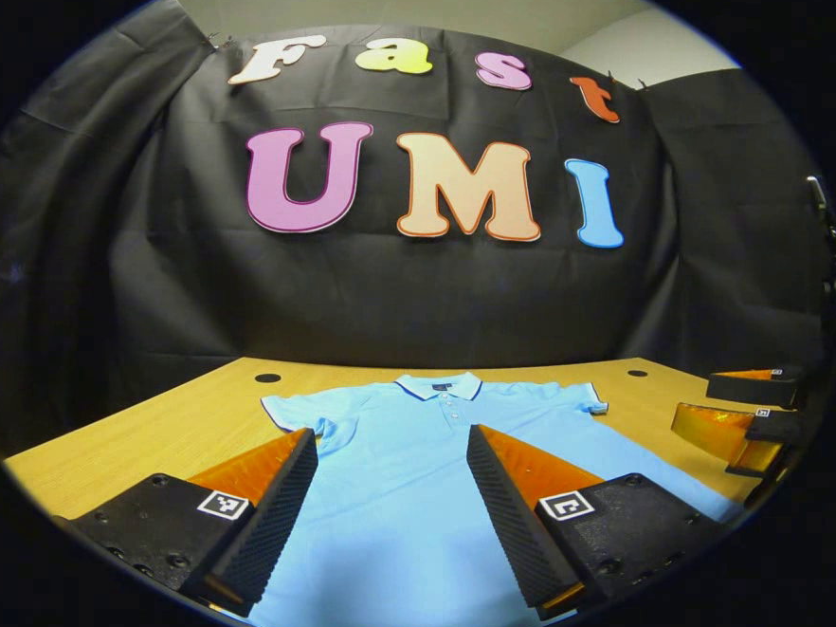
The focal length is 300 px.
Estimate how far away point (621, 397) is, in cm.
40.4
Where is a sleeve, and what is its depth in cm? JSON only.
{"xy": [315, 410], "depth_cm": 42.6}
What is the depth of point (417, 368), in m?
0.68
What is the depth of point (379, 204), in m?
0.65
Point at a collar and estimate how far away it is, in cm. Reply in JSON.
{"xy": [466, 384], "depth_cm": 54.6}
